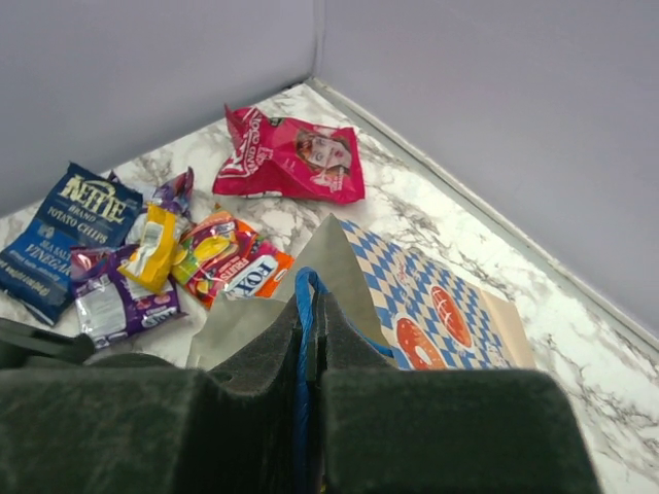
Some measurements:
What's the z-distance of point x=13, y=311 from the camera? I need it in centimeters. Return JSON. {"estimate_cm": 52.3}
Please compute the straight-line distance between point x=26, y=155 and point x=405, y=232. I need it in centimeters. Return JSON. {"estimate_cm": 58.6}
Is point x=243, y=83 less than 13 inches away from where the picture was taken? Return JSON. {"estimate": false}
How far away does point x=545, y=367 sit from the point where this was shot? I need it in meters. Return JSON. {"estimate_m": 0.508}
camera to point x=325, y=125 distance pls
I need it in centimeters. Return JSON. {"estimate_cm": 75.5}
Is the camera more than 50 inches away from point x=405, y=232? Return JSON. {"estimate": false}
